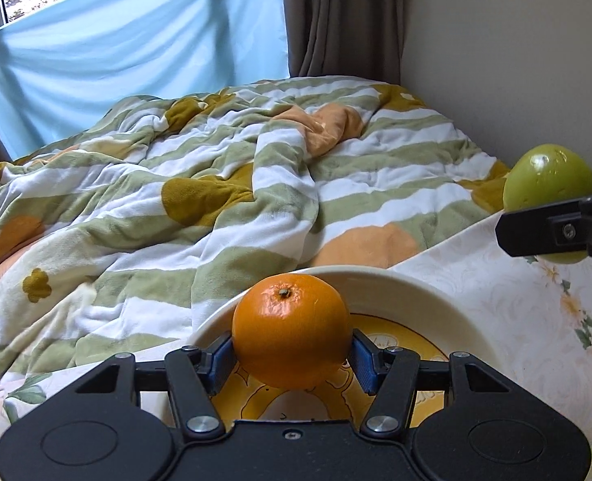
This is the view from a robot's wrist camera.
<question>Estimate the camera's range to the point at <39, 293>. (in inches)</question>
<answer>Around 15.3 inches</answer>
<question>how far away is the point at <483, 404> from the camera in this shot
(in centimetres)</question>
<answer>Around 5.7 centimetres</answer>
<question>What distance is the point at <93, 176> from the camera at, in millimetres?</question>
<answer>Around 571 millimetres</answer>
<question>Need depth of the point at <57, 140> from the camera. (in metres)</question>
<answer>Around 0.948 metres</answer>
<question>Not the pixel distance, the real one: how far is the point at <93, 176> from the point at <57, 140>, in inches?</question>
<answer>Around 28.8 inches</answer>
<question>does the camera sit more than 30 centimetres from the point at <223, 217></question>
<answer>Yes</answer>
